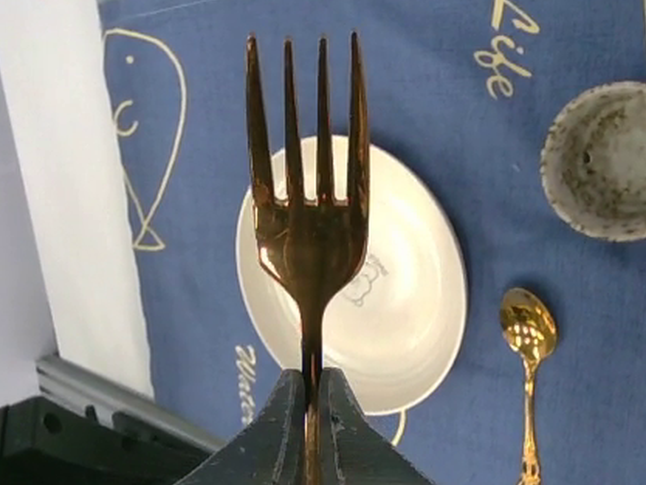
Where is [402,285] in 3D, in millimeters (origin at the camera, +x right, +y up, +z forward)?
(54, -30, 413)

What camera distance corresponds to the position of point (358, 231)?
0.421 feet

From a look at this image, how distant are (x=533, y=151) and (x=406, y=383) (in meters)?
0.178

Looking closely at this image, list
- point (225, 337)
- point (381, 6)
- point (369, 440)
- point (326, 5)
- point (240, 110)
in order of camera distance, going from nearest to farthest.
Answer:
point (369, 440), point (381, 6), point (326, 5), point (240, 110), point (225, 337)

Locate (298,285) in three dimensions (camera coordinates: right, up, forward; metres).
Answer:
(-0.005, -0.009, 0.131)

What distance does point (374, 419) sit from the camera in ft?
1.508

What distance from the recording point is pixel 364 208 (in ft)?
0.420

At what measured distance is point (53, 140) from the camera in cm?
68.1

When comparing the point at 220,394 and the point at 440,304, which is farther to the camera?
the point at 220,394

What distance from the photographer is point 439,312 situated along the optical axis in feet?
1.299

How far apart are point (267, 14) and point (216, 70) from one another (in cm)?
7.0

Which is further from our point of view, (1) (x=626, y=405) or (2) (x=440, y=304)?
(2) (x=440, y=304)

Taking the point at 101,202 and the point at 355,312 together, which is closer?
the point at 355,312

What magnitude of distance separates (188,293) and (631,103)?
413mm

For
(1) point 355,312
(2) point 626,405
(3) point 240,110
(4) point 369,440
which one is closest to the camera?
(4) point 369,440

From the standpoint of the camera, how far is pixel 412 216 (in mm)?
390

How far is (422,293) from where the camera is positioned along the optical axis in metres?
0.403

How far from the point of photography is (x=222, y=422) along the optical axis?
59.6cm

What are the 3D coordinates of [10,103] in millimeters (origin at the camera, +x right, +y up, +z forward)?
(-368, 163, 728)

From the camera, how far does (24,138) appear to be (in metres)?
0.726

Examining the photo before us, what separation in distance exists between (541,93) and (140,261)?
1.422ft

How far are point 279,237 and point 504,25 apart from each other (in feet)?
0.851

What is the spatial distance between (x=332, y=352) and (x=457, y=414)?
10.8cm
